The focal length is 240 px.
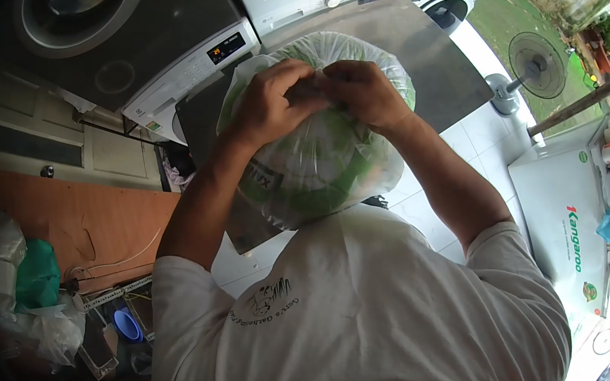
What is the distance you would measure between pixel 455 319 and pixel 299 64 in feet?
1.10

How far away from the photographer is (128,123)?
42.05 inches

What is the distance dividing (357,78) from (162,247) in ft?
1.19

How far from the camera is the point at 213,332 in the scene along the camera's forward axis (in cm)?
21.1

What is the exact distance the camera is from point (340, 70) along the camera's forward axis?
284 millimetres

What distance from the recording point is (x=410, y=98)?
36.1 cm

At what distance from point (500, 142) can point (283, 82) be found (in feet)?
5.75

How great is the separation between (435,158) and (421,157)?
18 millimetres

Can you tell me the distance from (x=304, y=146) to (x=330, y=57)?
0.16 meters

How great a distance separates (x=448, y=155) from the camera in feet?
0.87

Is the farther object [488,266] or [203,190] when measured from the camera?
[203,190]

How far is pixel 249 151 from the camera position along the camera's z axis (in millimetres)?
313

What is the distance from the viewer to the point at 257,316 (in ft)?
0.69

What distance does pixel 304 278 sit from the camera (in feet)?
0.82

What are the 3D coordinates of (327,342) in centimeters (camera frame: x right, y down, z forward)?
(1.7, 12.7, 16.8)

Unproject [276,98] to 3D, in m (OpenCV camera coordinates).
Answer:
(-0.036, -0.111, 0.272)

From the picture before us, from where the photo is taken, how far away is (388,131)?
0.916ft

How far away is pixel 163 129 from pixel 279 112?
85.0 centimetres

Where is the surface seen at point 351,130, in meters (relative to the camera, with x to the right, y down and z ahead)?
(0.065, -0.084, 0.321)

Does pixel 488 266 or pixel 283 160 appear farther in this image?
pixel 283 160

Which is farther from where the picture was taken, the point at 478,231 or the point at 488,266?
the point at 478,231
